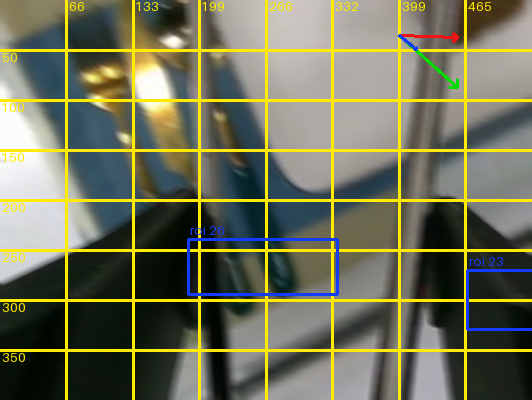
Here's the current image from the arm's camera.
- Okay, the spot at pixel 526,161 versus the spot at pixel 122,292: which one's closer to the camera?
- the spot at pixel 122,292
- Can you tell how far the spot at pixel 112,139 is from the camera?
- about 37.0 cm
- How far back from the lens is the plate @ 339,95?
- about 36.3 cm
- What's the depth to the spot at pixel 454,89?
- about 37.7 cm
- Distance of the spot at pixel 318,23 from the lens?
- about 35.8 cm
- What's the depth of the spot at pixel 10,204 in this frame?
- about 37.2 cm
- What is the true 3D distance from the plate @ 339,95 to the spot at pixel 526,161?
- about 13.7 cm
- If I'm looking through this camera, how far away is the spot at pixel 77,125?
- about 36.6 cm
